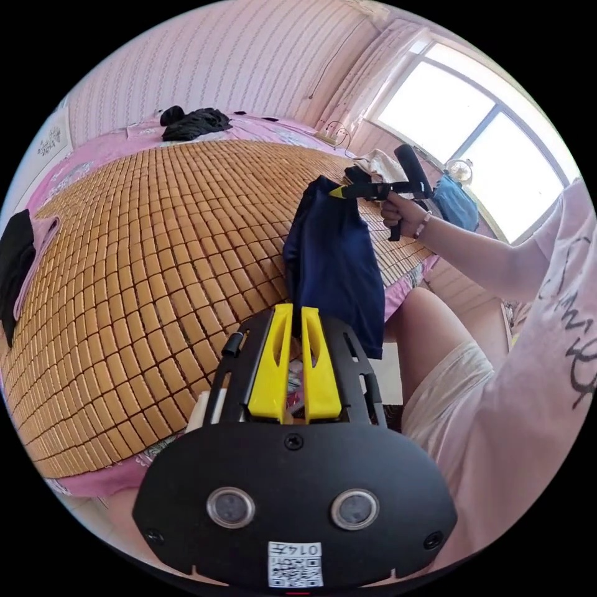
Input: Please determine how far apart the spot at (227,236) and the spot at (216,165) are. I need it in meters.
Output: 0.328m
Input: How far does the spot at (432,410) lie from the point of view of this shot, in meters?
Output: 0.195m
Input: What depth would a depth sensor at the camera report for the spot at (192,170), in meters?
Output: 0.335m
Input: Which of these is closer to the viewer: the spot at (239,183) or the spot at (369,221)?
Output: the spot at (239,183)
